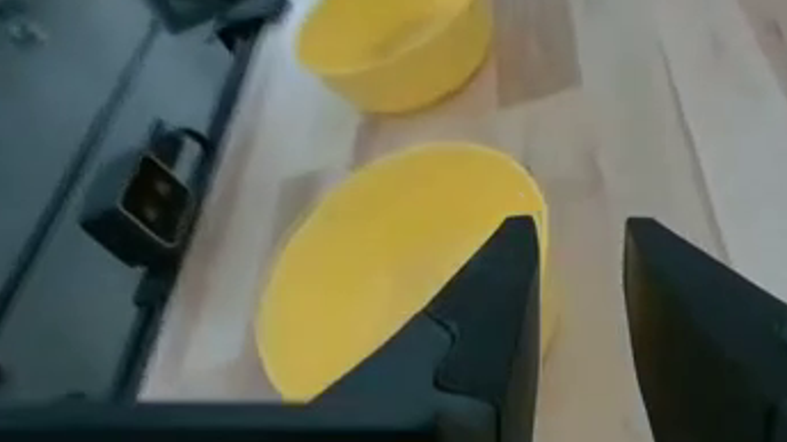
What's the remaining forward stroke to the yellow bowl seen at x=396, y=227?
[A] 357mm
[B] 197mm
B
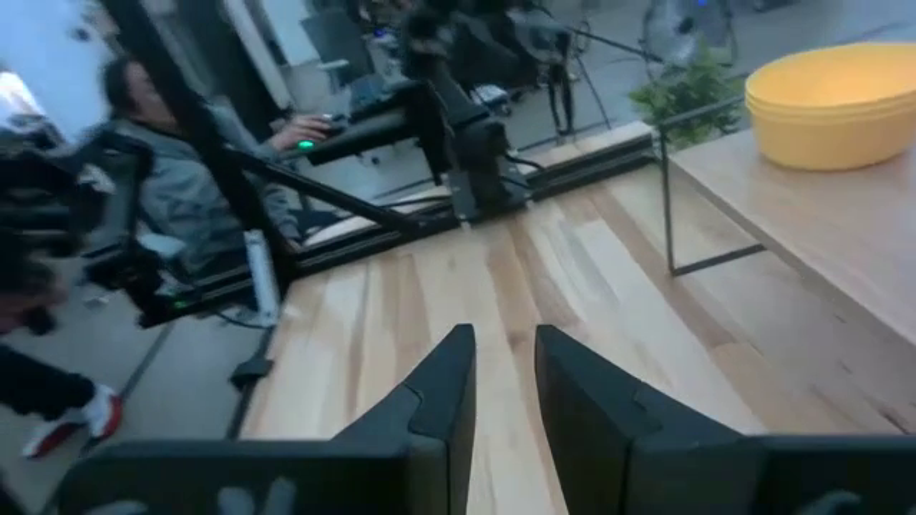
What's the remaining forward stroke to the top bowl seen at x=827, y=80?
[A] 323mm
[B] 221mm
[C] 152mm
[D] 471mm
A
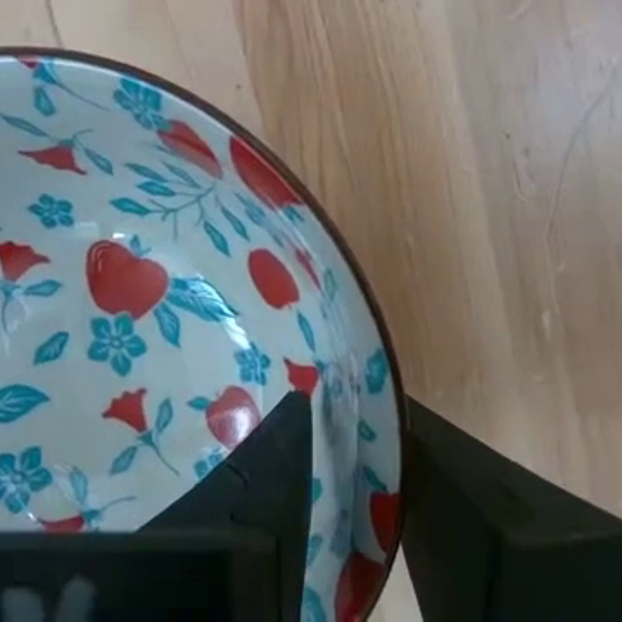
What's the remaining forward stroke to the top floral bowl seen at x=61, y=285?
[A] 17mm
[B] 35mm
B
